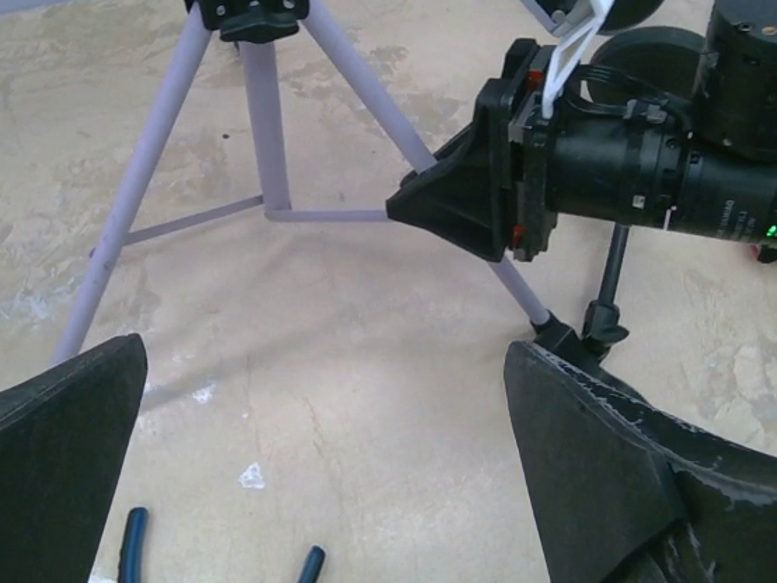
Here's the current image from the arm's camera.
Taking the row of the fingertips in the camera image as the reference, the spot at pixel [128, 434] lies below it.
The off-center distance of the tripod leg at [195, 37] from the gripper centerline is 65mm left.
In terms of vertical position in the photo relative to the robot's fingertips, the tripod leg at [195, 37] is further up.
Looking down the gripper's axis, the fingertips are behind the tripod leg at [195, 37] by 175mm.
